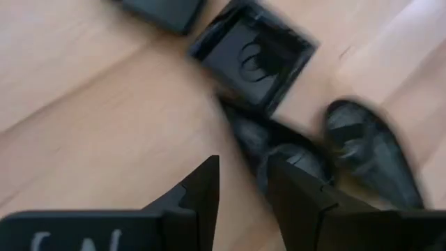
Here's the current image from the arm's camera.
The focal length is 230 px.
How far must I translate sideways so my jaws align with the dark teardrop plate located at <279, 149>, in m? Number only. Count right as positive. +0.020
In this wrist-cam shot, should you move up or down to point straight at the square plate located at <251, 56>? up
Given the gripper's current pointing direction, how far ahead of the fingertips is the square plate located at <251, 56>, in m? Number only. 0.052
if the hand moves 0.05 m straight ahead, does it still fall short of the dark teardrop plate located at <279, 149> no
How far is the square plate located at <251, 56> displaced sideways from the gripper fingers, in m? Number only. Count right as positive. +0.006
